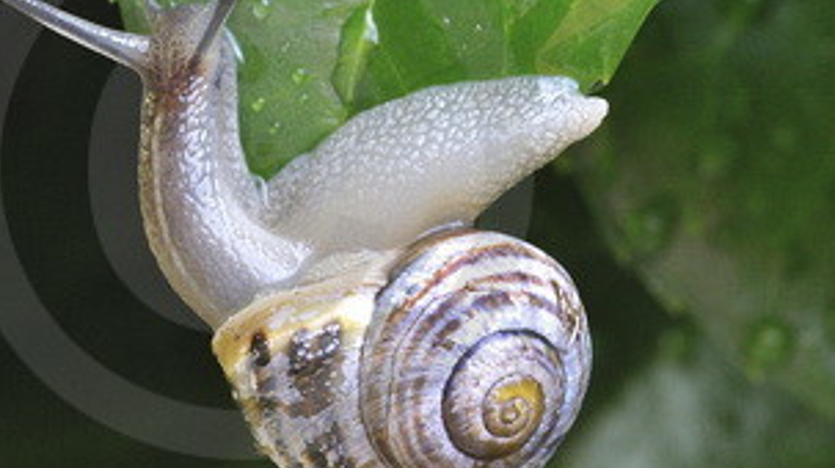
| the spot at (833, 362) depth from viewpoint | 16 centimetres |
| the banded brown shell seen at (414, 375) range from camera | 16 centimetres |
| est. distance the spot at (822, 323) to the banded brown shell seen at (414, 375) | 3 centimetres |
